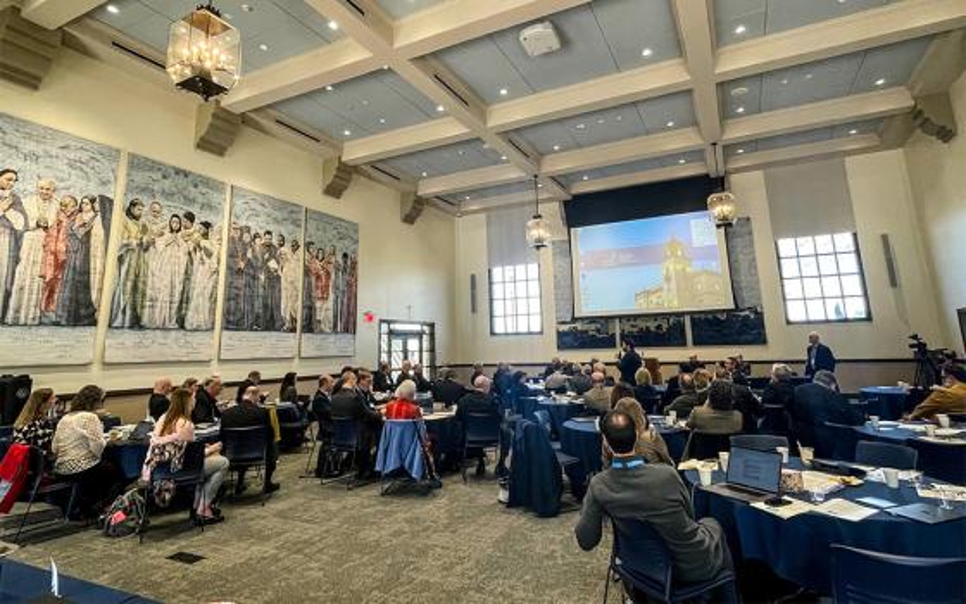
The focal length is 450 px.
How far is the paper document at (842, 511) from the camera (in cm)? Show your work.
Edge pixels: (819, 504), (872, 516)
True size ≈ 26.1 cm
Apparent size = √((872 - 819)² + (516 - 504)²) = 54 px
Distance from the camera = focal length · true size / apparent size = 450 · 26.1 / 54 = 217.5 cm
